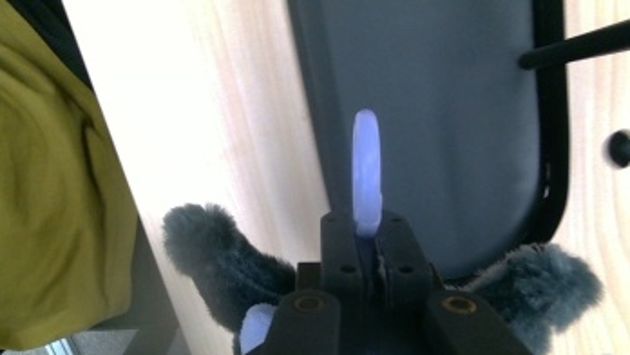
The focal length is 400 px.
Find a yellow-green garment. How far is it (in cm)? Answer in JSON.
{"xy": [38, 212], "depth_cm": 35.5}
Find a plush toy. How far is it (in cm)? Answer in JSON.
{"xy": [218, 265], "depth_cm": 10.7}
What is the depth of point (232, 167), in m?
0.299
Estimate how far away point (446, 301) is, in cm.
7.3
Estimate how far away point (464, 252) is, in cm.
29.3
